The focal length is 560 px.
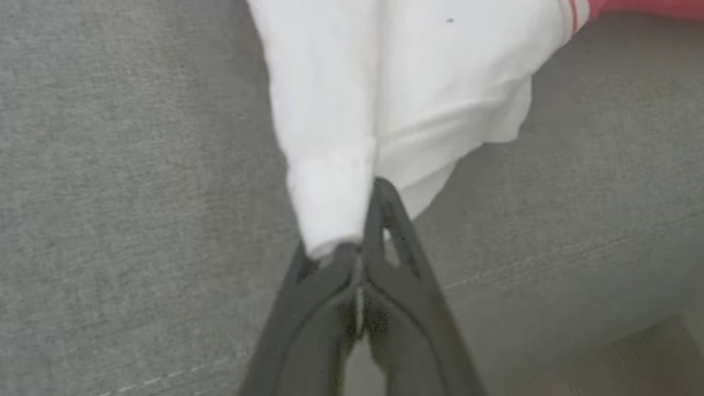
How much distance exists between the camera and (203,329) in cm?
17.1

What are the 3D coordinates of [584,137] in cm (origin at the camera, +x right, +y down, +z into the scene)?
(9.9, -2.6, 23.7)

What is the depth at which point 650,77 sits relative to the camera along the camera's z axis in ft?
0.848

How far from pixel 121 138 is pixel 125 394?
0.073 m

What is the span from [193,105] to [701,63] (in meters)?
0.249

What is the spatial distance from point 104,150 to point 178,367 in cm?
6.8

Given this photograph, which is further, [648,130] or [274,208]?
[648,130]

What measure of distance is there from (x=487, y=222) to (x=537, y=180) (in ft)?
0.101

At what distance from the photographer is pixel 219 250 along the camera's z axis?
0.174m

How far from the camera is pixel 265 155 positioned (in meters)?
0.184

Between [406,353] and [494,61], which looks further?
[494,61]

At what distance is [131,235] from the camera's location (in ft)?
0.541

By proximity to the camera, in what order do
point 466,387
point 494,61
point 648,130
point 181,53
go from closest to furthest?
point 466,387, point 494,61, point 181,53, point 648,130

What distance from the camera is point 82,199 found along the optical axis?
0.161 m

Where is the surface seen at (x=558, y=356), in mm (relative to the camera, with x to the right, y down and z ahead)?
(93, 71, 259)

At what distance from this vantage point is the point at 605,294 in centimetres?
25.0

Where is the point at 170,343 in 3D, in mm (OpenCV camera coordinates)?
(-53, 42, 168)

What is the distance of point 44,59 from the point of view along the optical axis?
0.547 feet

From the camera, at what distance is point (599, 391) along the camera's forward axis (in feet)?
1.983

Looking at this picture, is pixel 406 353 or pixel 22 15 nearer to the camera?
pixel 406 353

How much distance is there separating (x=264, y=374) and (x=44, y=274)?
0.113 meters

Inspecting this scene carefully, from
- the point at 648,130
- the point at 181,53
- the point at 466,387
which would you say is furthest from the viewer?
the point at 648,130
